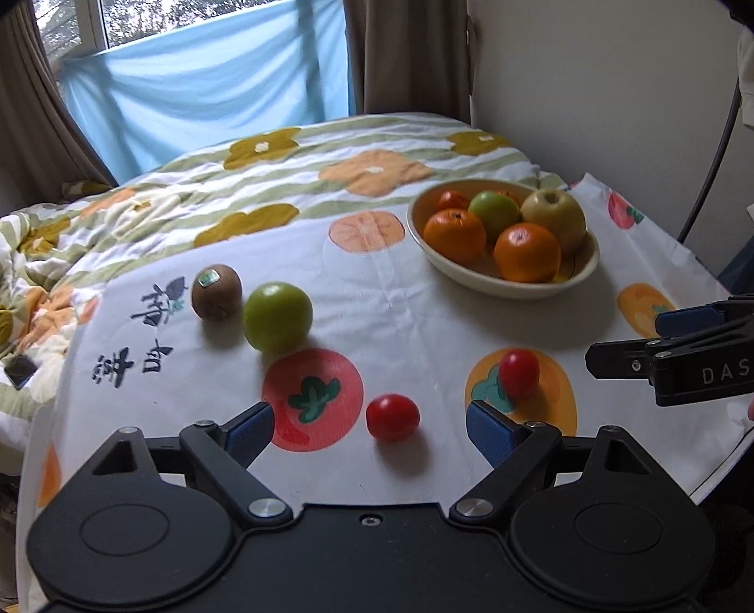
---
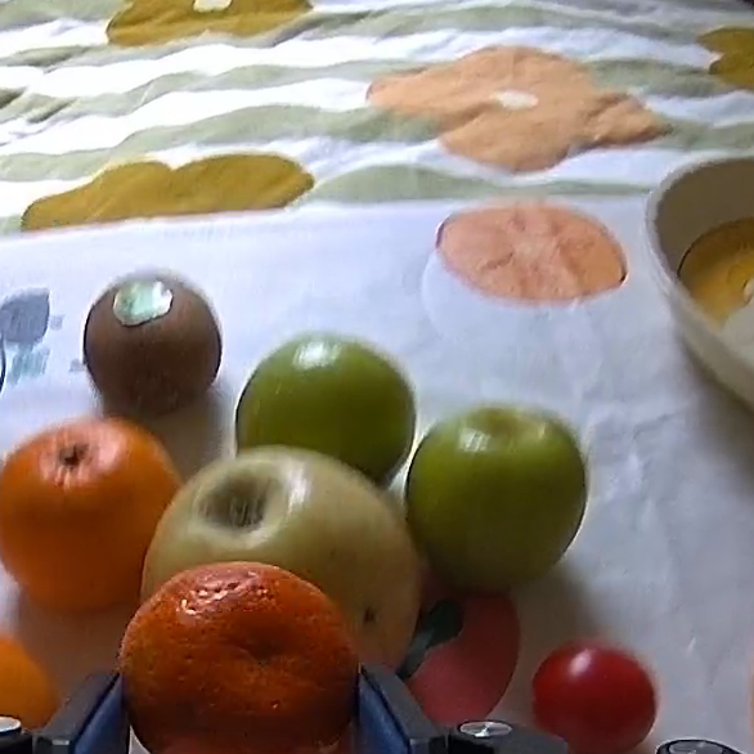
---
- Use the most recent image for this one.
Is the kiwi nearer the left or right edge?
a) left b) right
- a
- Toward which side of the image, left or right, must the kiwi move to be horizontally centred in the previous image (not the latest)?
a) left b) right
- b
